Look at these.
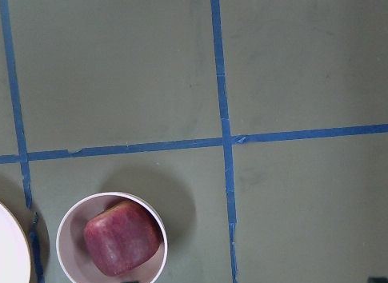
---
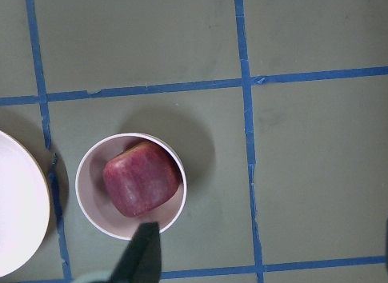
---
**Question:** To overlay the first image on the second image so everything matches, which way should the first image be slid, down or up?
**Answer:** up

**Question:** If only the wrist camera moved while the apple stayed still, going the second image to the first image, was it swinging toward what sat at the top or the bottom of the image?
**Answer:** the top

